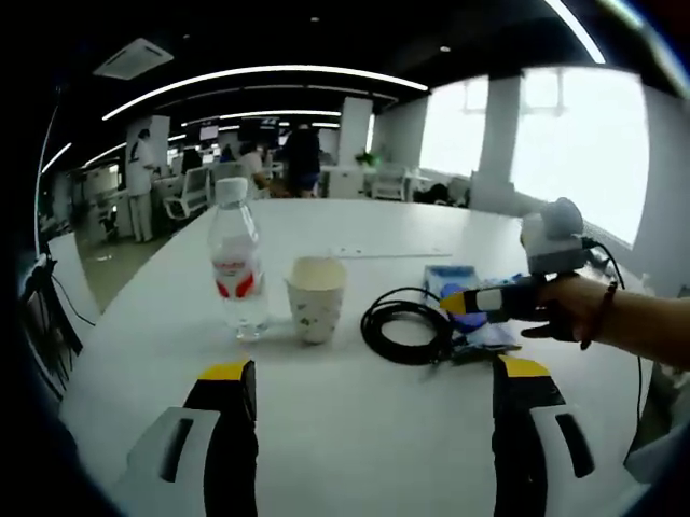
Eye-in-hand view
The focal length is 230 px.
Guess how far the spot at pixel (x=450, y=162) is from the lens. 3405 mm
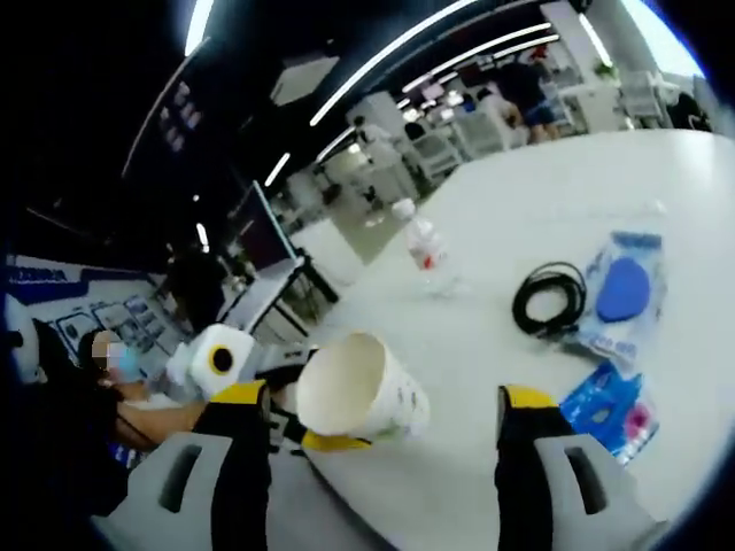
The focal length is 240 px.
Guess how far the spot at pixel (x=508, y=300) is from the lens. 324 mm
